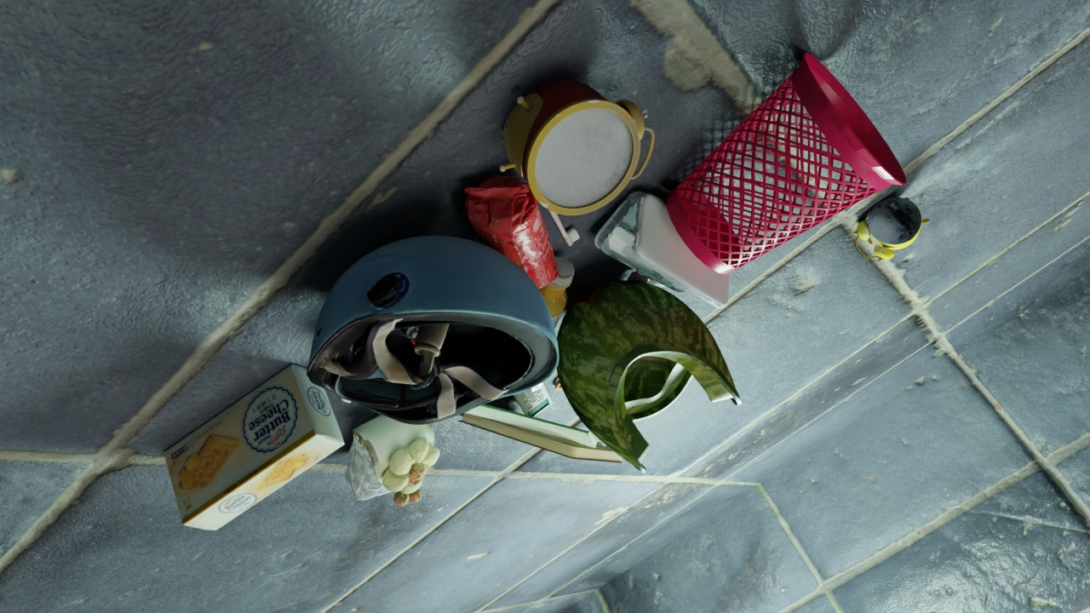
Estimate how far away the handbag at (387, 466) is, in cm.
113.7
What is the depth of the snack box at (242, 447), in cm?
94.5
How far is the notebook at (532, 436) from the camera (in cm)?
124.8
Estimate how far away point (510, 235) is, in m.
0.82
